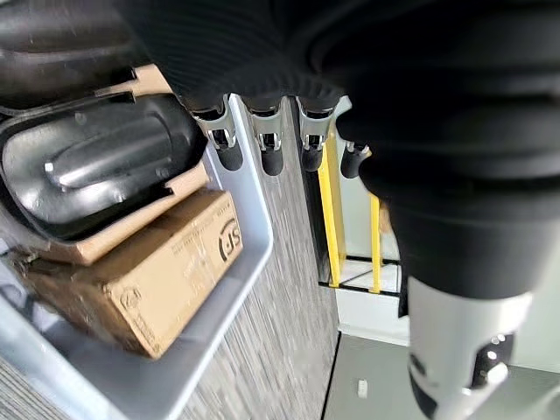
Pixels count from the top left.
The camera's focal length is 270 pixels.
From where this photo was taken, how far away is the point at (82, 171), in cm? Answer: 30.0 centimetres
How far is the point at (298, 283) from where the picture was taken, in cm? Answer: 159.1 centimetres
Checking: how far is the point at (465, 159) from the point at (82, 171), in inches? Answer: 14.2 inches
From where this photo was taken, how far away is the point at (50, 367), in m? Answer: 0.211 metres
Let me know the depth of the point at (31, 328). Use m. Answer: 0.205 metres
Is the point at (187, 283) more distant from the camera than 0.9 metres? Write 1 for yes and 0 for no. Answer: 0
